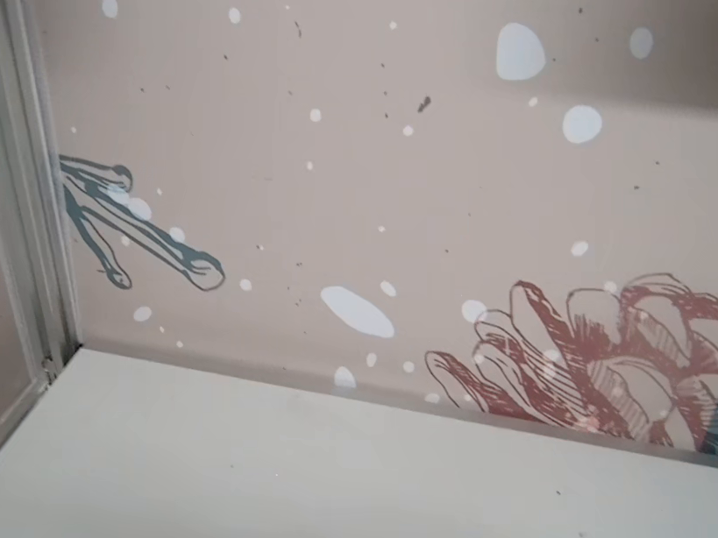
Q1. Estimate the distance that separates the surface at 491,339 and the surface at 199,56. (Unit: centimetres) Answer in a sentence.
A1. In the real scene, the surface at 491,339 and the surface at 199,56 are separated by 29.6 cm, point to point.

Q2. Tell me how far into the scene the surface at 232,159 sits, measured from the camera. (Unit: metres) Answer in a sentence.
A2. The surface at 232,159 has a depth from the camera of 0.445 m.

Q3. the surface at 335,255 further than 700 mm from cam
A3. No.

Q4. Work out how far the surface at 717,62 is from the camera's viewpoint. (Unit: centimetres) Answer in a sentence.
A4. Measured from the camera, the surface at 717,62 is 40.2 cm away.

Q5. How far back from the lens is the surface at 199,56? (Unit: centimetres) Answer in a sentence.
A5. The estimated depth of the surface at 199,56 from the camera is 41.7 cm.

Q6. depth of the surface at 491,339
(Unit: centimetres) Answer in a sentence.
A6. The surface at 491,339 sits 48.4 cm from the camera.

